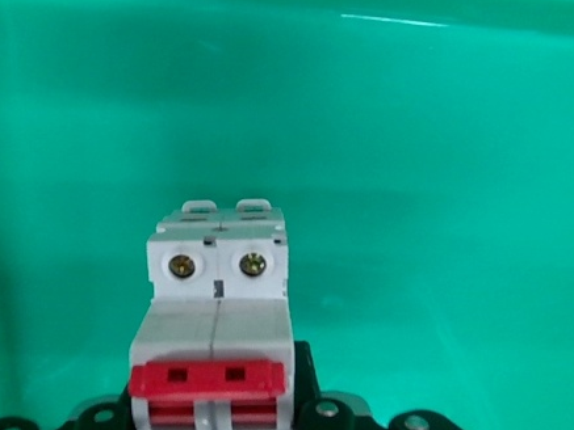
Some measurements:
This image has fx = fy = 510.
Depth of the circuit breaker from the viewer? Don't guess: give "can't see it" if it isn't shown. approx. 109mm
